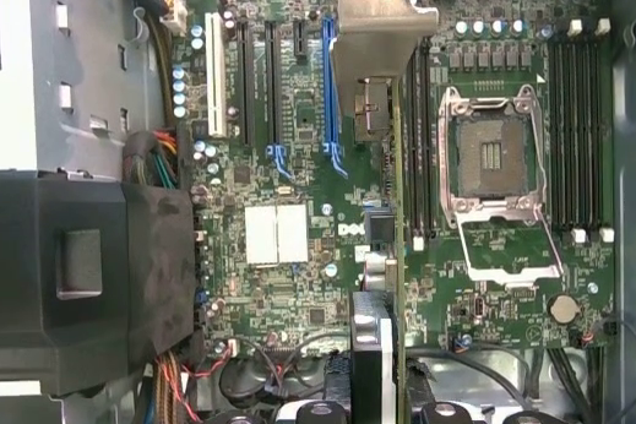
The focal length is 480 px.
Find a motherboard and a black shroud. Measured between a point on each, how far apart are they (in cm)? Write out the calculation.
Motherboard: at (281, 234), depth ≈ 34.9 cm
Black shroud: at (72, 271), depth ≈ 22.2 cm
Offset in the image plane ≈ 8.0 cm
Depth offset = 34.9 - 22.2 = 12.7 cm
Total distance = sqrt(offset in the image plane^2 + depth offset^2) = sqrt(8.0^2 + 12.7^2) = 15.0 cm
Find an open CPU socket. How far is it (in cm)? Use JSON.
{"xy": [490, 172], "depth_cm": 35.1}
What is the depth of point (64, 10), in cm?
23.1
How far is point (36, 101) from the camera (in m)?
0.211
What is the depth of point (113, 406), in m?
0.269
